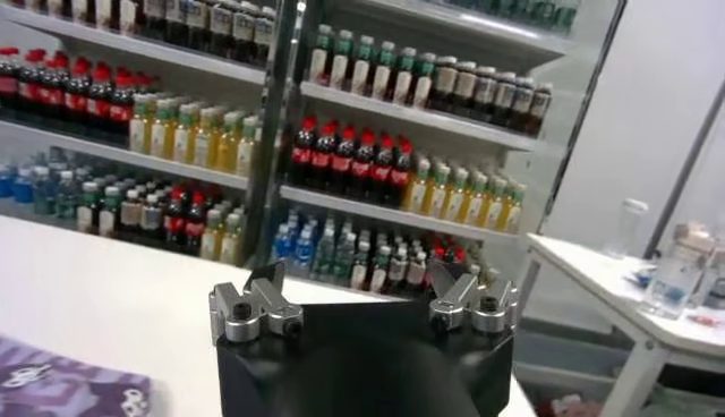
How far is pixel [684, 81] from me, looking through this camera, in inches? 73.4 inches, roughly.
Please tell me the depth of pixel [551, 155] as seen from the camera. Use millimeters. 1290 millimeters from the camera.
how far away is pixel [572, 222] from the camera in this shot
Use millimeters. About 2038 millimeters from the camera.
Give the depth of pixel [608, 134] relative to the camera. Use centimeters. Its depth is about 192.1 centimeters.
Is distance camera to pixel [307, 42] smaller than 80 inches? Yep.
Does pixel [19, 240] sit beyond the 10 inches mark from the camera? Yep.
